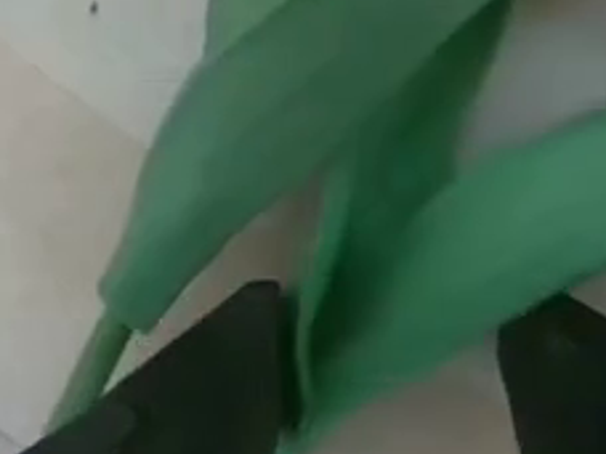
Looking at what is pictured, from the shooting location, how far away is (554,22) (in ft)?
0.34

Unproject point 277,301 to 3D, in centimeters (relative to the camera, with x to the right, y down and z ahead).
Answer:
(-0.3, 0.8, 10.0)

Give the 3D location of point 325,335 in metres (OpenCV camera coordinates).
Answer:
(0.003, 0.012, 0.101)

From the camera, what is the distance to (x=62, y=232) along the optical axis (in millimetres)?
114

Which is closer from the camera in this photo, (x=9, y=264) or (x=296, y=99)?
(x=296, y=99)

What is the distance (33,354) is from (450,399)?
5.4cm

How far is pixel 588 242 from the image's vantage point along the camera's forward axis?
0.09 m

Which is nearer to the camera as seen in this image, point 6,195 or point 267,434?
point 267,434

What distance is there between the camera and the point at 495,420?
0.11 meters

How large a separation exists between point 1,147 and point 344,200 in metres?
0.05

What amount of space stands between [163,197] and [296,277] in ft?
0.07

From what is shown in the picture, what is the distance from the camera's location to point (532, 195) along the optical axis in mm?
89

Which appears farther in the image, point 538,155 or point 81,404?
point 81,404

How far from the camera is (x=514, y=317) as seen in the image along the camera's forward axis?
101 millimetres

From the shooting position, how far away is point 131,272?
0.10 meters

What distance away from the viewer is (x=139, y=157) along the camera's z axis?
11.2 centimetres

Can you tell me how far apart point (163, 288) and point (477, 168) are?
38 mm

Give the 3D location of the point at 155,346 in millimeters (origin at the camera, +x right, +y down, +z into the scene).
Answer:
(-19, 15, 113)

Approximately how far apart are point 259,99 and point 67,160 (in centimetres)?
3.6

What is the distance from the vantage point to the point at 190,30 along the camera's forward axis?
111 millimetres
